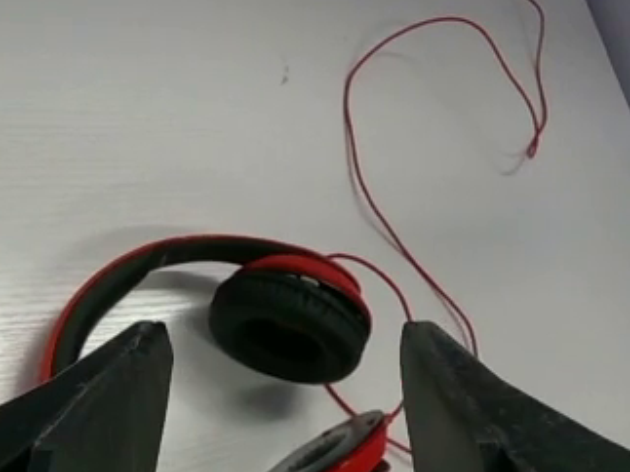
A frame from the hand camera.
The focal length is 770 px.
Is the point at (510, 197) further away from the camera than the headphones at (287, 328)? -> Yes
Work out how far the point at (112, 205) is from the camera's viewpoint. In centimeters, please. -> About 44.7cm
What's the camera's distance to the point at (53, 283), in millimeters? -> About 411mm
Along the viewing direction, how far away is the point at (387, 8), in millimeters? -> About 661mm
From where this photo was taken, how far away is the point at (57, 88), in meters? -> About 0.457m
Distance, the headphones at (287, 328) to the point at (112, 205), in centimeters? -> About 12.6cm
